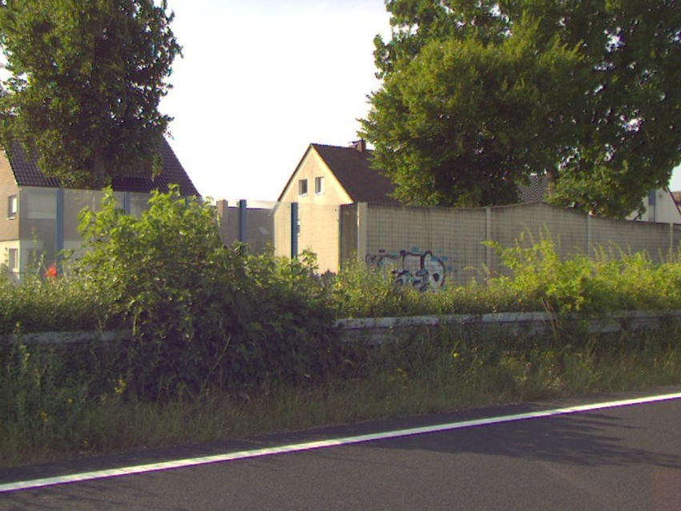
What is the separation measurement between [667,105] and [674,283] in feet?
93.7

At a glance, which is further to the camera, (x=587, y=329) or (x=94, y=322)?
(x=587, y=329)

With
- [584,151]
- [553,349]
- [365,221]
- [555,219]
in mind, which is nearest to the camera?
[553,349]

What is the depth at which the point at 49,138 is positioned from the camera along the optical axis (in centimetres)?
2510

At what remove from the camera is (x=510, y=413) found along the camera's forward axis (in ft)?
24.7

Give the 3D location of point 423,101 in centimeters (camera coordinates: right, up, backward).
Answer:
(314, 587, -3202)

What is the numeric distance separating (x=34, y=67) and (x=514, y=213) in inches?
714

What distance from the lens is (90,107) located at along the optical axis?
80.0 ft

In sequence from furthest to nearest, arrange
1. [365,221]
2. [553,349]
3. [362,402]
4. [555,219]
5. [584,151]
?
[584,151]
[555,219]
[365,221]
[553,349]
[362,402]

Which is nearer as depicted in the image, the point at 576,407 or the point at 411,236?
the point at 576,407

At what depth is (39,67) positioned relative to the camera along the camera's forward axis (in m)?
23.6

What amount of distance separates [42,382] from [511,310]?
6.34 meters

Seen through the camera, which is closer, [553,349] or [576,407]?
[576,407]

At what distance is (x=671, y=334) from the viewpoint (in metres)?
13.0

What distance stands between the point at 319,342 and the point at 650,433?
3137 mm

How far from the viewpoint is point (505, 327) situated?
34.9 feet

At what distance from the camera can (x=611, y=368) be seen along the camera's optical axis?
10.4 m

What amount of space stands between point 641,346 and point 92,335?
27.1 feet

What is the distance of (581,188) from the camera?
132 feet

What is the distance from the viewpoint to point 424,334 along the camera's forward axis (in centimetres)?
952

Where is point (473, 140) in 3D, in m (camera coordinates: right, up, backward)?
(5.47, 4.69, -34.96)

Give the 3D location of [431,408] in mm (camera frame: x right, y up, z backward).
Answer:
(811, -1364, -7577)

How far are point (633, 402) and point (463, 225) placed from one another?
2081 centimetres
